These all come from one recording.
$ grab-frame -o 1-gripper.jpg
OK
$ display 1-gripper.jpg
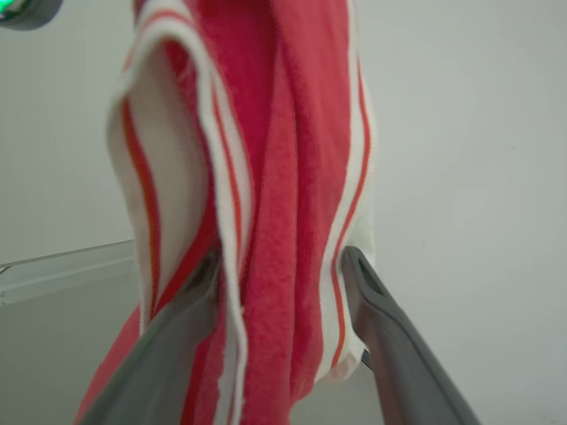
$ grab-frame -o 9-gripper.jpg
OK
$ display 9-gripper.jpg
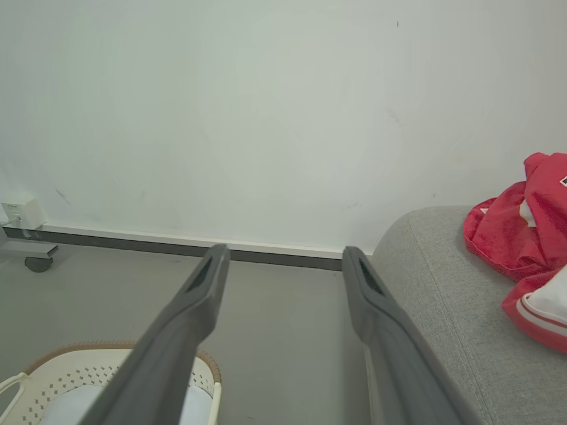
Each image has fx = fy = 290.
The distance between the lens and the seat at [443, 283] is 304 millimetres.
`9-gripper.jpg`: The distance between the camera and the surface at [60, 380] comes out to 425 millimetres.
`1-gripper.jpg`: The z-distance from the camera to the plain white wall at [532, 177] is 477 millimetres.
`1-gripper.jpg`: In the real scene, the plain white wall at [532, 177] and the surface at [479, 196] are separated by 86 millimetres, point to point.
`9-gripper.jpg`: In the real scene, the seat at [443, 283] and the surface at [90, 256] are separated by 951 millimetres, point to point.
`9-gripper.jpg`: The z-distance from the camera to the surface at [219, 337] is 619 millimetres.
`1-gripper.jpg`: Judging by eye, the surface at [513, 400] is 513 millimetres from the camera.
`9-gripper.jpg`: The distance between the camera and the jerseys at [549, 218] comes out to 259 millimetres.
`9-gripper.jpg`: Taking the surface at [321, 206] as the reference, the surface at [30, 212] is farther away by 126 millimetres.
